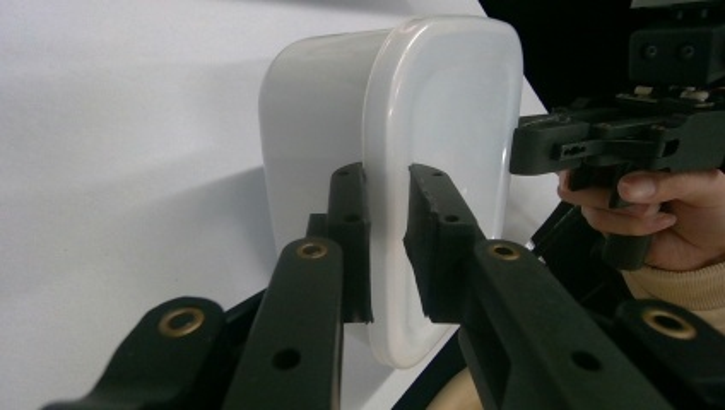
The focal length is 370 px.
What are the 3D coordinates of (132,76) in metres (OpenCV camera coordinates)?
(-0.104, -0.059, 0.167)

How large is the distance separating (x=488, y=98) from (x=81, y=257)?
18.0 cm

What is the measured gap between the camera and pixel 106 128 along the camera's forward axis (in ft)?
0.49

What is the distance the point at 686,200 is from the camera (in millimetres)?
218

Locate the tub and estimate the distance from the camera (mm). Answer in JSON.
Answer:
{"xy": [445, 110], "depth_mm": 155}

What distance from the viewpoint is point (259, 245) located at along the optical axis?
0.17 meters

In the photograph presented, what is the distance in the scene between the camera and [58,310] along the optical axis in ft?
0.39

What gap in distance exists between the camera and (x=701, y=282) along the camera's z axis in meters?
0.25

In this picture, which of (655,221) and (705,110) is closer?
(705,110)

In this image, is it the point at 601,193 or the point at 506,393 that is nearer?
the point at 506,393

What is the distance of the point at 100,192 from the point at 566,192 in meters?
0.26

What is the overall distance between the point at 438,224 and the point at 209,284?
0.360 feet

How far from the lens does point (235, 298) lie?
15.6cm

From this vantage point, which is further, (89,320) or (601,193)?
(601,193)

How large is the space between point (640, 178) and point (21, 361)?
0.28 m

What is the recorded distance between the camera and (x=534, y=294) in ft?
0.20

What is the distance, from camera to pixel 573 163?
207 millimetres

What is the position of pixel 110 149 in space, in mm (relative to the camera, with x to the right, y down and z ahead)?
(-102, -23, 148)
